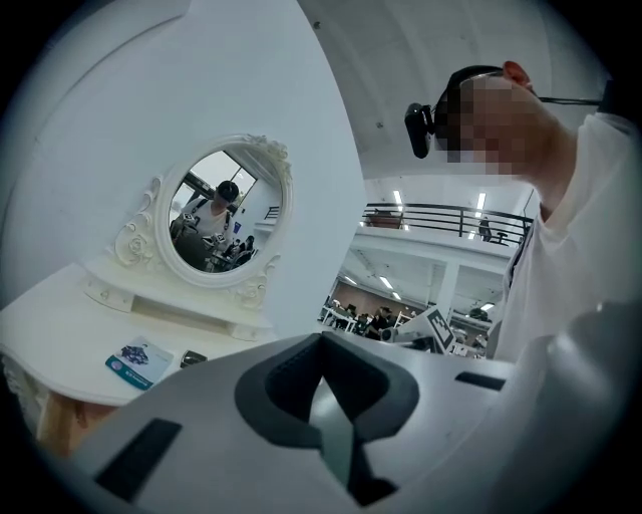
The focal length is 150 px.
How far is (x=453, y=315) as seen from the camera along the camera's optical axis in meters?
1.850

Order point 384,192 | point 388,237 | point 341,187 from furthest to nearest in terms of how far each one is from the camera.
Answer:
1. point 384,192
2. point 388,237
3. point 341,187

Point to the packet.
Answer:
(138,358)

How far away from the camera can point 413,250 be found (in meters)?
2.513

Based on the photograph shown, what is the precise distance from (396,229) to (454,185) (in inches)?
101.14

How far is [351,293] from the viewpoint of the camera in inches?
217.15

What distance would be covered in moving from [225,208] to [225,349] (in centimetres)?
55.3

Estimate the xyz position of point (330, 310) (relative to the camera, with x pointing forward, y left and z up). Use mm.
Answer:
(5525, -386, -2016)

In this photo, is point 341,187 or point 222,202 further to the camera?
point 341,187

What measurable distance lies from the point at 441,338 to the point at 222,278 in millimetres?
702

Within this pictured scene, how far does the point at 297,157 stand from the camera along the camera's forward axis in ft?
2.254

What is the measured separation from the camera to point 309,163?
751mm

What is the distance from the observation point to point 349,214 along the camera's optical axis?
1149mm

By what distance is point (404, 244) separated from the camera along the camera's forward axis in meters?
2.675

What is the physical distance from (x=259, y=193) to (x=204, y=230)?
11.67 inches

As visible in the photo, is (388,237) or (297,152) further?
(388,237)

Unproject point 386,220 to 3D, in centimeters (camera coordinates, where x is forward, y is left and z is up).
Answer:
(319.9, -149.2, 83.3)

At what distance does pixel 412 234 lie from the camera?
2.568 m
